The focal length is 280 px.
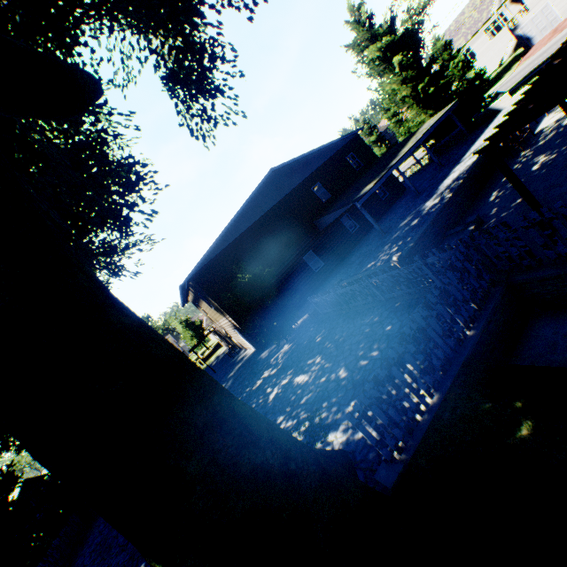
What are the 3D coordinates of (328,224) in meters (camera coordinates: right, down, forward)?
(3.43, -4.51, 21.70)

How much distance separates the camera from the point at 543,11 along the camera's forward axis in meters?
34.5

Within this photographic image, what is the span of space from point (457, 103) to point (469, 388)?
27698mm

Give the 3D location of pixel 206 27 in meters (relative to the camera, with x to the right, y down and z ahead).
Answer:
(-3.64, -12.16, 13.48)

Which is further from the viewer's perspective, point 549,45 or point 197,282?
point 549,45

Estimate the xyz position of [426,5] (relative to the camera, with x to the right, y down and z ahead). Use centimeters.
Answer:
(2771, -5379, 5491)

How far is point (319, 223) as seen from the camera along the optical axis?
73.4 feet

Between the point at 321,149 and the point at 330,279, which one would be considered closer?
the point at 330,279

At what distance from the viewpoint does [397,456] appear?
4.88 metres

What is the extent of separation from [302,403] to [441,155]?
28.0 metres

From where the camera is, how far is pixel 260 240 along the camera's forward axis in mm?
21016

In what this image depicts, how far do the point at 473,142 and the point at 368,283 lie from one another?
18426 millimetres

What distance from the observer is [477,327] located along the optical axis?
19.4 ft

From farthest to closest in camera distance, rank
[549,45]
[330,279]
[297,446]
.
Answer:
[549,45] > [330,279] > [297,446]

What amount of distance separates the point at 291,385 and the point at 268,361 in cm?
529

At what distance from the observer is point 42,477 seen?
5244 cm

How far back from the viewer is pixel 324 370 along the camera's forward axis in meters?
9.81

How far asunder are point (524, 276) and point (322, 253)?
1671 centimetres

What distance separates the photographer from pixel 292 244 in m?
21.8

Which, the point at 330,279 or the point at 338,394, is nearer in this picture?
the point at 338,394

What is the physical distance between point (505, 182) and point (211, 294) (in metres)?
17.3

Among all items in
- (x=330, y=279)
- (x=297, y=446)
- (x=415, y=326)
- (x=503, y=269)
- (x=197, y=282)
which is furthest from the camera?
(x=330, y=279)

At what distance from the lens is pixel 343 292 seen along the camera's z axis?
12.1m
